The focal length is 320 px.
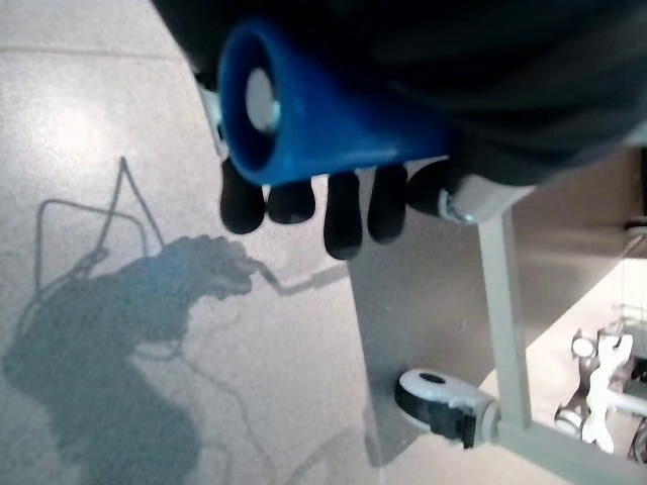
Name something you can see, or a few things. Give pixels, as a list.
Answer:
- caster (443, 406)
- blue handle (324, 122)

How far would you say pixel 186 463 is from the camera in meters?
0.371

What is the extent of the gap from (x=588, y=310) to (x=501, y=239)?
1055mm

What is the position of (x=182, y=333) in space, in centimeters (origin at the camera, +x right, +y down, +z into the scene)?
(-17.1, 8.5, 36.6)

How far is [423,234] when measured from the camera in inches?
23.85

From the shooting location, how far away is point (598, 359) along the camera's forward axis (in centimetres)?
101.1

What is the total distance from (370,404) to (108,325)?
392 mm

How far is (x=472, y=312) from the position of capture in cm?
69.1

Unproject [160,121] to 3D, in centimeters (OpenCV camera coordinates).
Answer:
(-18.5, -15.0, 34.4)

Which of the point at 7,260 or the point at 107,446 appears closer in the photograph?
the point at 7,260

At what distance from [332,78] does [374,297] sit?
0.484m

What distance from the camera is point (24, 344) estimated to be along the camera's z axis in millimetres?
287

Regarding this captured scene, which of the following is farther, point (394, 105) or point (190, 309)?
point (190, 309)

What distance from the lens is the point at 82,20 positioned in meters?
0.299

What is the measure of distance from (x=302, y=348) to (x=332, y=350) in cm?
5.1

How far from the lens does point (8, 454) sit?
0.922 ft

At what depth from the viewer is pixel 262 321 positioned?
42.2 cm

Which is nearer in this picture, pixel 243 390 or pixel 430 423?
pixel 243 390
